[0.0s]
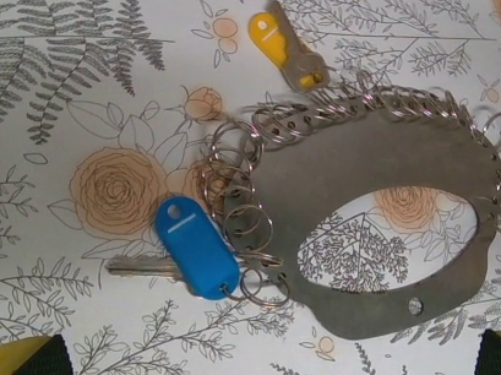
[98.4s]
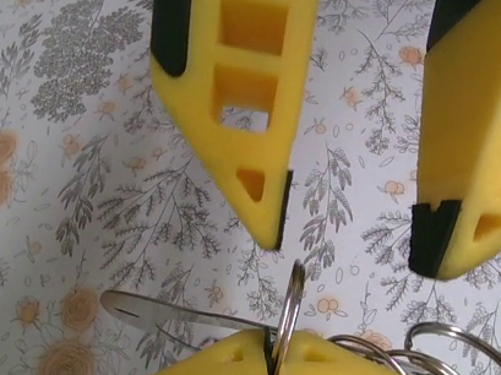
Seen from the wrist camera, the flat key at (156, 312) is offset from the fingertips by 7.6 centimeters to the left.
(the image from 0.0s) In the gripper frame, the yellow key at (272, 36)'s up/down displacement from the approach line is 3.1 centimeters up.
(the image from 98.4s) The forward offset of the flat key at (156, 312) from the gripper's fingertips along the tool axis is 18.3 centimeters.
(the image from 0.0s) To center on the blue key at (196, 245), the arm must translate left.
